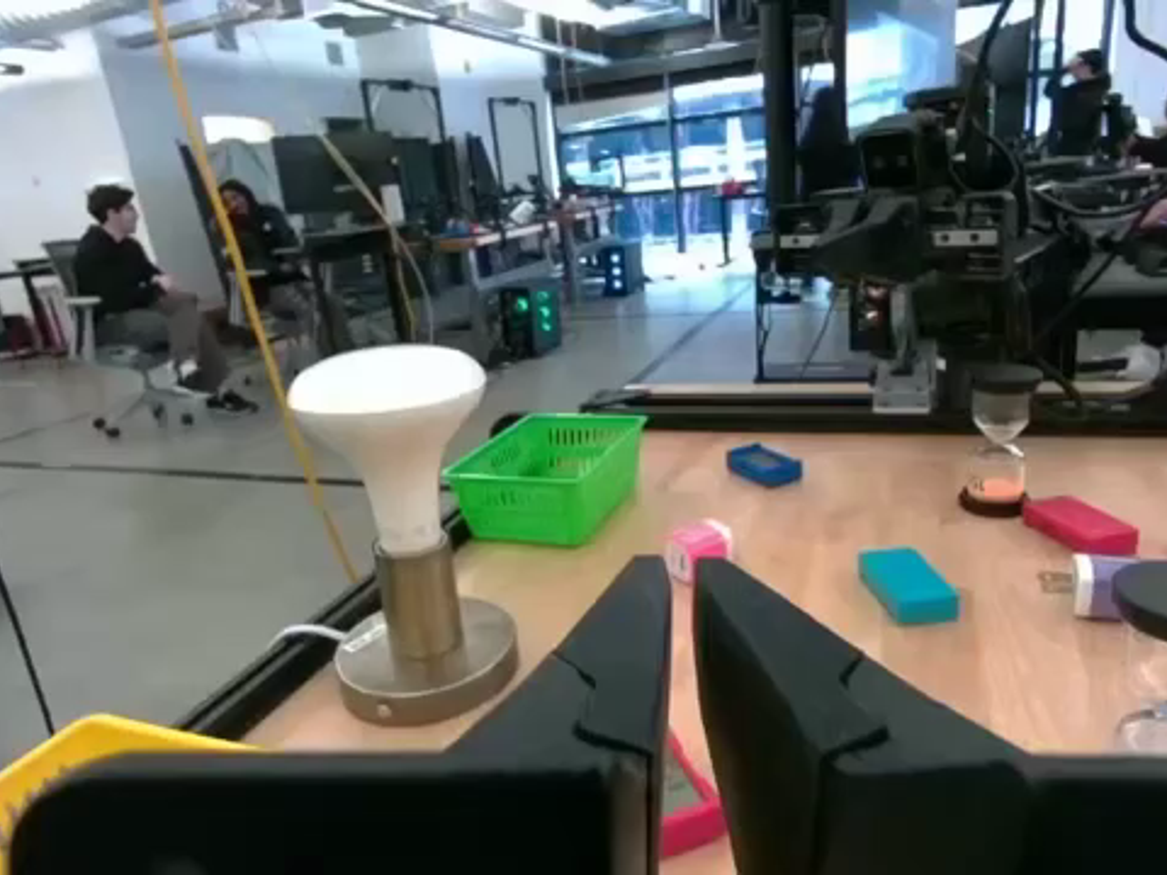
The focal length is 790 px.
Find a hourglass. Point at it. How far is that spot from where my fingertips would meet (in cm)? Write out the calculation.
Where the fingertips would meet: pixel (674, 584), depth ≈ 11.0 cm
Hourglass: pixel (993, 494), depth ≈ 54.2 cm
Forward = object depth − fingertip depth = 54.2 − 11.0 = 43.2 cm
Right of the fingertips ≈ 26.0 cm
Down from the fingertips ≈ 1.4 cm
Total distance = √(forward² + right² + down²) = √(43.2² + 26.0² + 1.4²) = 50.4 cm
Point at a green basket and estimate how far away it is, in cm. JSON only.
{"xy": [543, 482], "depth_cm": 54.5}
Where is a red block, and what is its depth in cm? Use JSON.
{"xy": [1063, 514], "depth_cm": 50.2}
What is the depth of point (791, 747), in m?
0.066
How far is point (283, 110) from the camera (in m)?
4.565
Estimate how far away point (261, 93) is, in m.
4.517
